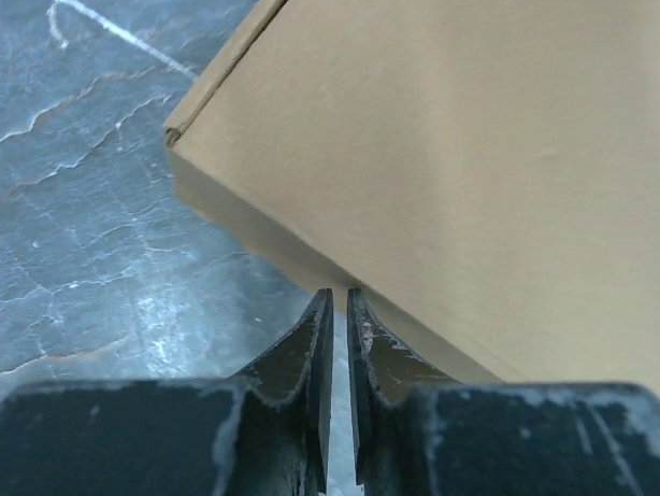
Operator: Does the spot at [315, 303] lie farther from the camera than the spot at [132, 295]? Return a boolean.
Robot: false
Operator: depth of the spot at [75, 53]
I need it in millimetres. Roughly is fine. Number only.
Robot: 177
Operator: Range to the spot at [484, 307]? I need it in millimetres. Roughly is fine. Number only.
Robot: 163
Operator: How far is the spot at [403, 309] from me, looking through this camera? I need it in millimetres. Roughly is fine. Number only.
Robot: 160
